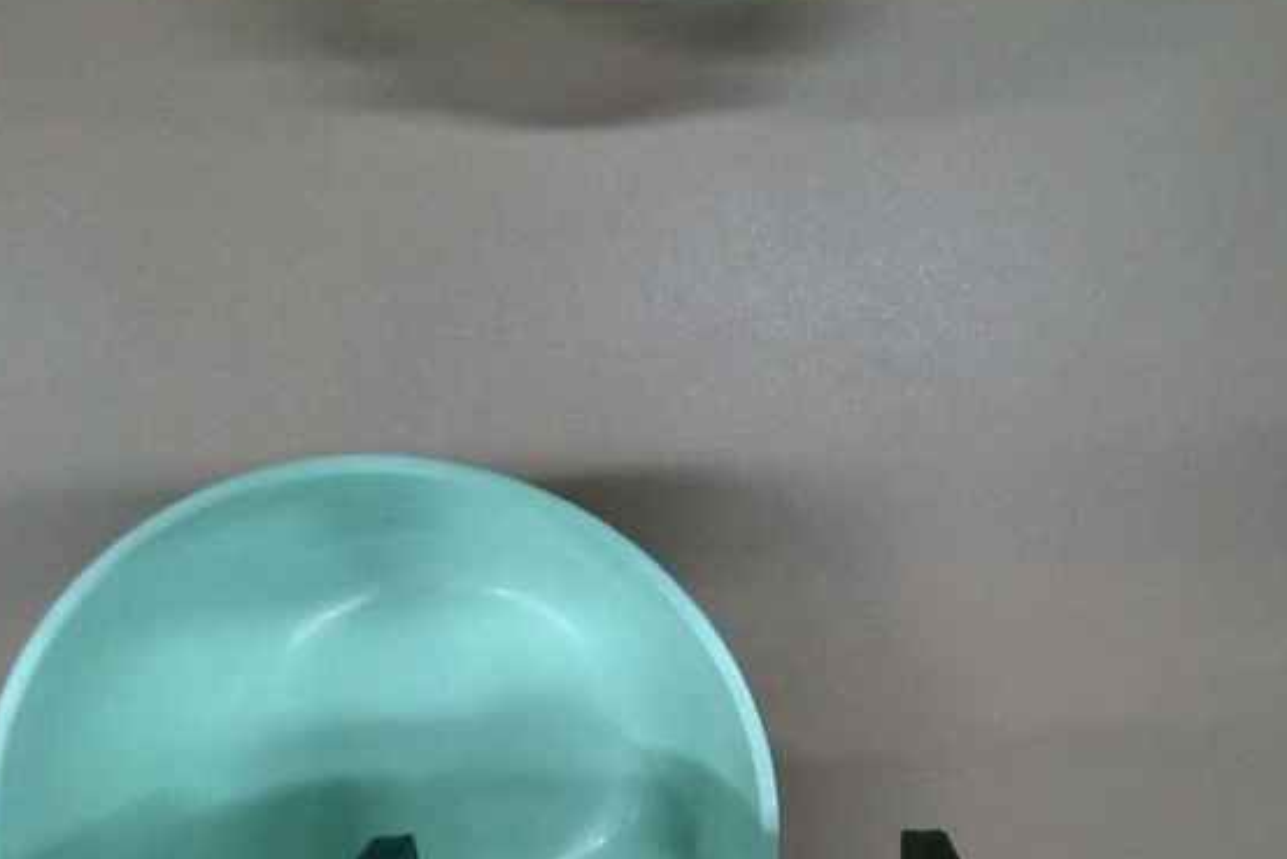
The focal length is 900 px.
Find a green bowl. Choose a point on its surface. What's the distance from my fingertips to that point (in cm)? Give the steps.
Where the fingertips would meet: pixel (661, 857), depth: about 16.4 cm
Green bowl: pixel (338, 652), depth: about 19.3 cm
Ahead = object depth - fingertip depth = 19.3 - 16.4 = 2.9 cm
Right of the fingertips: about -7.1 cm
Down from the fingertips: about -3.3 cm
Straight-line distance = sqrt(ahead^2 + right^2 + down^2) = sqrt(2.9^2 + (-7.1)^2 + (-3.3)^2) = 8.3 cm
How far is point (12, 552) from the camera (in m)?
0.189
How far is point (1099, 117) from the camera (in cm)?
19.3
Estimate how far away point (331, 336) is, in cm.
18.9
